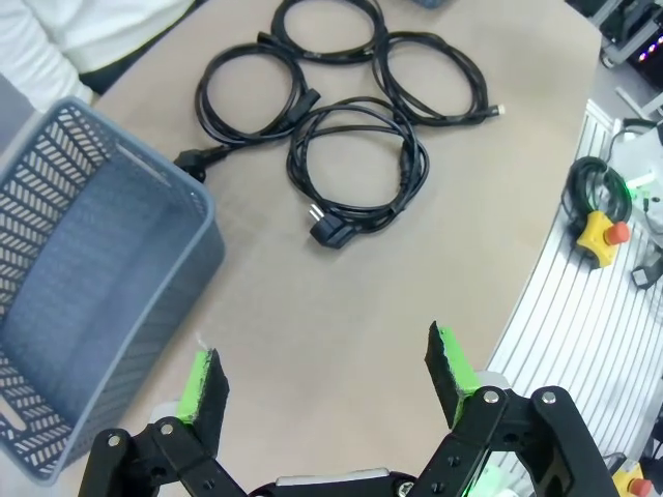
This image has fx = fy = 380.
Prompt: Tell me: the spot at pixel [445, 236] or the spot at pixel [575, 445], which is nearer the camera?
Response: spot at pixel [575, 445]

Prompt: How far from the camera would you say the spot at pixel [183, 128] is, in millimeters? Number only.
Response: 418

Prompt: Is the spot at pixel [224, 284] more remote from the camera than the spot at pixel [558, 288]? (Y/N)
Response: N.

